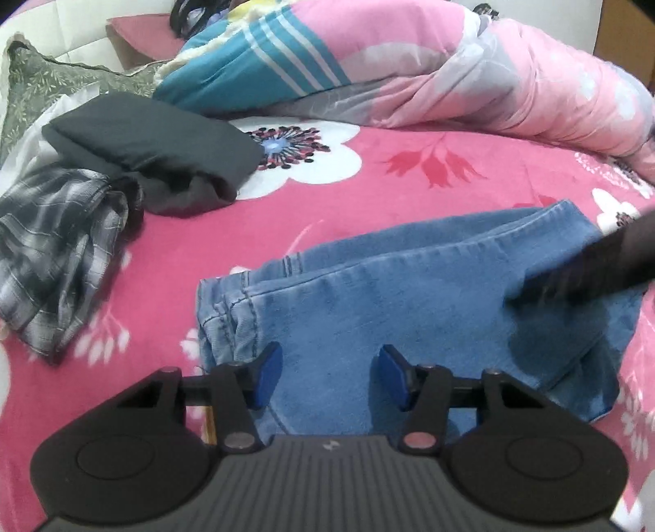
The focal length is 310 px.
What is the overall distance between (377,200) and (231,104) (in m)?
0.279

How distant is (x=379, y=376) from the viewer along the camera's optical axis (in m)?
0.158

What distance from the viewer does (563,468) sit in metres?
0.041

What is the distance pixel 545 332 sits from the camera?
7.11 inches

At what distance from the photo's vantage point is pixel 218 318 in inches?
6.13

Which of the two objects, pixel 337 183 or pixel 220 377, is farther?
pixel 337 183

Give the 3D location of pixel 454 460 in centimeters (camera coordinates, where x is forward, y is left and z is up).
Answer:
(5.2, -2.6, -3.7)

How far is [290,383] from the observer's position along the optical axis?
0.153 m

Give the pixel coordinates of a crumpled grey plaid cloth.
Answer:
[53,242]

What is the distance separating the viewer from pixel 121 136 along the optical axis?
0.268 meters

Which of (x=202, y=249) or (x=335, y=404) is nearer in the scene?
(x=335, y=404)

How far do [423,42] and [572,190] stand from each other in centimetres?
33.3

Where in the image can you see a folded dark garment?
(156, 152)

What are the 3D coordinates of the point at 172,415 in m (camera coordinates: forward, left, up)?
(0.068, 0.042, -0.035)

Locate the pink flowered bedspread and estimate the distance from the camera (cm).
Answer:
(409, 172), 34.7 cm

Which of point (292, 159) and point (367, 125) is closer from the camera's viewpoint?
point (292, 159)

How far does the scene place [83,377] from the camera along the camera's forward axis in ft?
0.529

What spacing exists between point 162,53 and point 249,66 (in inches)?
22.07

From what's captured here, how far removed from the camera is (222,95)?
365 millimetres

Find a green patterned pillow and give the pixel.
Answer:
[49, 82]

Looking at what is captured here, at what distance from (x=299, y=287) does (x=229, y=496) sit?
141mm
